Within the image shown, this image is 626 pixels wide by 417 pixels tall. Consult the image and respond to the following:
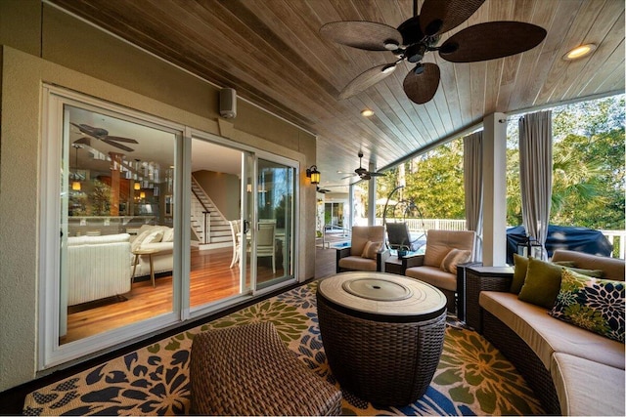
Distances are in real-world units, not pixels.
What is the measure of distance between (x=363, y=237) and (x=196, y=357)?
338 centimetres

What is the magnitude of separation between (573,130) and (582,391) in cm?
696

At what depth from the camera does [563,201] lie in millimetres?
3766

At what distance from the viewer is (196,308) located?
277 cm

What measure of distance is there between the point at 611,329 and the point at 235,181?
9018 millimetres

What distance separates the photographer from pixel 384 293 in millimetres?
1789

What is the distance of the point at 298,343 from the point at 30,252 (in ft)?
7.55

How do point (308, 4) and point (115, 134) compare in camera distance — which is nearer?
point (308, 4)

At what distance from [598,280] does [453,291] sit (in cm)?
132

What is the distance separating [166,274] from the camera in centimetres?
321

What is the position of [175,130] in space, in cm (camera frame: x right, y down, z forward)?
(-158, -90, 257)

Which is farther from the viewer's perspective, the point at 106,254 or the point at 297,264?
the point at 297,264

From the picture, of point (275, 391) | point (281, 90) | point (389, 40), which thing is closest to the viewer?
point (275, 391)

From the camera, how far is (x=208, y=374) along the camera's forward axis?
1221mm

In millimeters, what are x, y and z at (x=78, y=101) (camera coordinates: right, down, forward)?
(-2023, -929, 1934)

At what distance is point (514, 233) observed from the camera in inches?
154

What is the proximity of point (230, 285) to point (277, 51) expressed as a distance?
347 centimetres

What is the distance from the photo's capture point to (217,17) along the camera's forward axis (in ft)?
6.07

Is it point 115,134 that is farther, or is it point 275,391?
point 115,134

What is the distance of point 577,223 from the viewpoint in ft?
15.1

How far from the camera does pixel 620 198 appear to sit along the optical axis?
165 inches

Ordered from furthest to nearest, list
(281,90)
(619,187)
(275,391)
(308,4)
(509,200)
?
(509,200) > (619,187) > (281,90) > (308,4) > (275,391)

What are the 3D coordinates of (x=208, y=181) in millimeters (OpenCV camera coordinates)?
(-4032, -1060, 8664)
